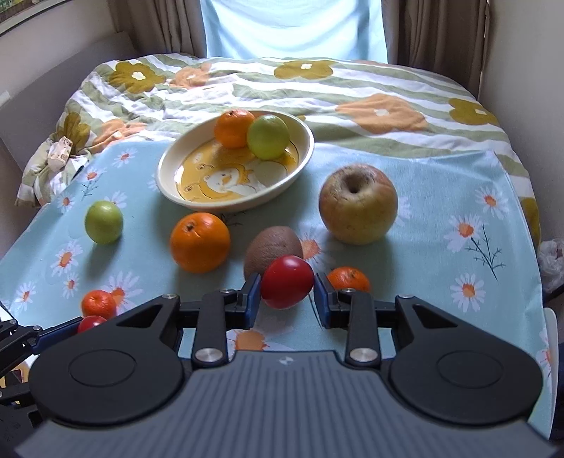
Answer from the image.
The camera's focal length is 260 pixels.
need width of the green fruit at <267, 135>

Around 5.2cm.

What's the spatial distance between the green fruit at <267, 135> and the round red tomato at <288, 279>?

Around 21.3cm.

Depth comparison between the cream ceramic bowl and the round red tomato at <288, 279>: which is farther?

The cream ceramic bowl.

